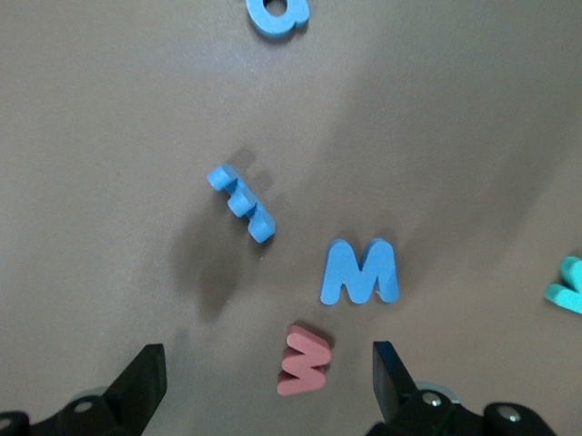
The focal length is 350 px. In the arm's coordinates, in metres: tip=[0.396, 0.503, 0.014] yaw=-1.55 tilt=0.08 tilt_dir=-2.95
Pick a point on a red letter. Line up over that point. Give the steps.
Red letter: pixel (305, 361)
Spot straight below the gripper: (271, 329)
Error right in the picture: about 0.017 m
Error up in the picture: about -0.014 m
Picture right, in the arm's axes = (cos(yaw), sin(yaw)) = (cos(-1.55), sin(-1.55)) = (0.021, -1.000)
Picture up, in the arm's axes = (-sin(yaw), cos(yaw)) = (1.000, 0.021)
Move = error right * picture right + error up * picture up = 0.017 * (0.021, -1.000) + (-0.014) * (1.000, 0.021) = (-0.014, -0.017) m
New position = tip + move = (0.396, 0.503) + (-0.014, -0.017) = (0.382, 0.486) m
Length of the move = sqrt((-0.014)^2 + (-0.017)^2) = 0.022 m
Lined up before the move (within 0.02 m)? 0.022 >= 0.02, so no
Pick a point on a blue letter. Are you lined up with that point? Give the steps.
Blue letter: pixel (241, 203)
Spot straight below the gripper: (271, 329)
Error right in the picture: about -0.010 m
Error up in the picture: about 0.069 m
Picture right, in the arm's axes = (cos(yaw), sin(yaw)) = (cos(-1.55), sin(-1.55)) = (0.021, -1.000)
Picture up, in the arm's axes = (-sin(yaw), cos(yaw)) = (1.000, 0.021)
Move = error right * picture right + error up * picture up = -0.010 * (0.021, -1.000) + 0.069 * (1.000, 0.021) = (0.069, 0.011) m
New position = tip + move = (0.396, 0.503) + (0.069, 0.011) = (0.465, 0.514) m
Length of the move = sqrt(0.069^2 + 0.011^2) = 0.070 m
Lined up (within 0.02 m)? 0.070 >= 0.02, so no
